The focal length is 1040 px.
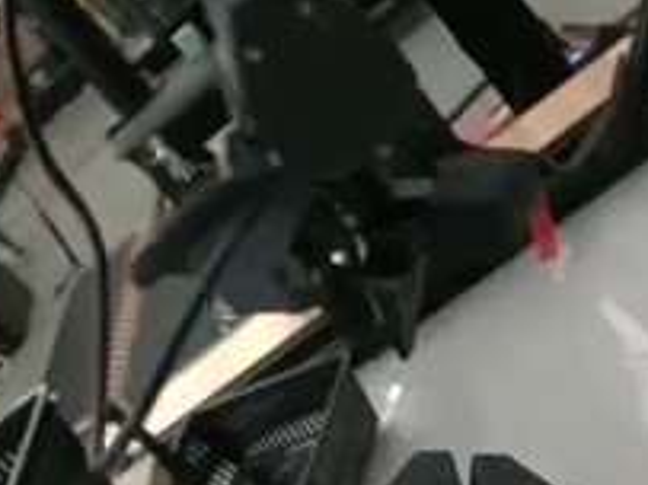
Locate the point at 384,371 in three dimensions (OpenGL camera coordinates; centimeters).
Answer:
(4.5, -9.5, -75.2)

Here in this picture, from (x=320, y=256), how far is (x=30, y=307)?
4017 millimetres

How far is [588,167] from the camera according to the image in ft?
2.37

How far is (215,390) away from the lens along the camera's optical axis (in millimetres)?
864

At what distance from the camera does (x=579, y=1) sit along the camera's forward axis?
1114 mm

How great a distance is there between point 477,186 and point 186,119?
0.69m

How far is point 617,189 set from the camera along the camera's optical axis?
2.391 feet

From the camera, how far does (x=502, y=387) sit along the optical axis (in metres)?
0.64

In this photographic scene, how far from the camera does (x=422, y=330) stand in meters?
0.76

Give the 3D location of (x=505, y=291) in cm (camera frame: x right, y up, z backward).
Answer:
(12.9, -3.6, -72.3)

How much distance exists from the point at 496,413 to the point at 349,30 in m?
0.33

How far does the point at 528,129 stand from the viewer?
844mm

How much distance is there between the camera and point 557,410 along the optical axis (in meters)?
0.59

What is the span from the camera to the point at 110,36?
1.09 metres

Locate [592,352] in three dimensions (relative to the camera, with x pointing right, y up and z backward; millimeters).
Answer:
(162, -67, -613)
